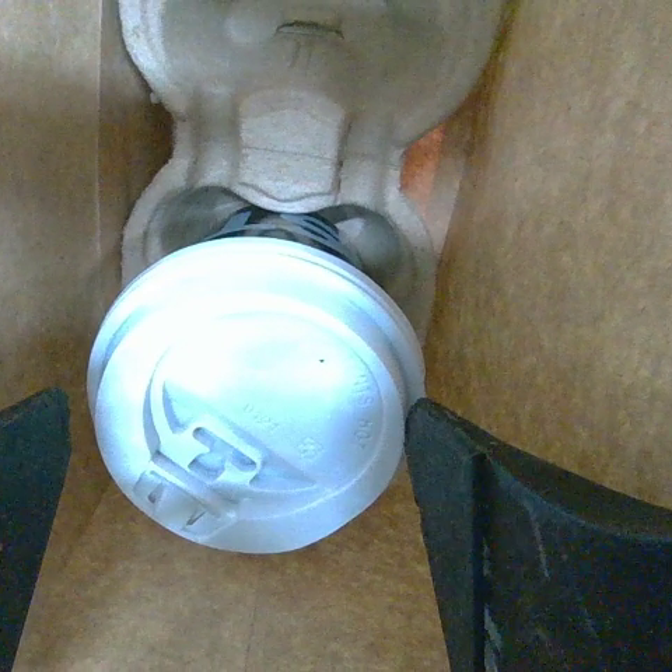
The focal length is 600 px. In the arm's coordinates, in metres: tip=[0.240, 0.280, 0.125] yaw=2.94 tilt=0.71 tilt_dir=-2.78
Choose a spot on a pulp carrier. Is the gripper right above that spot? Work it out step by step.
Pulp carrier: pixel (301, 126)
Going straight down, the gripper lands at: (235, 405)
Gap right in the picture: about 0.061 m
Gap up in the picture: about 0.051 m
Picture right, in the arm's axes = (cos(yaw), sin(yaw)) = (cos(2.94), sin(2.94)) = (-0.980, 0.200)
Picture up, in the arm's axes = (-sin(yaw), cos(yaw)) = (-0.200, -0.980)
Move = gap right * picture right + gap up * picture up = 0.061 * (-0.980, 0.200) + 0.051 * (-0.200, -0.980) = (-0.070, -0.038) m
New position = tip + move = (0.240, 0.280) + (-0.070, -0.038) = (0.170, 0.242) m
Length of the move = sqrt((-0.070)^2 + (-0.038)^2) = 0.080 m
Lined up (within 0.02 m)? 0.080 >= 0.02, so no
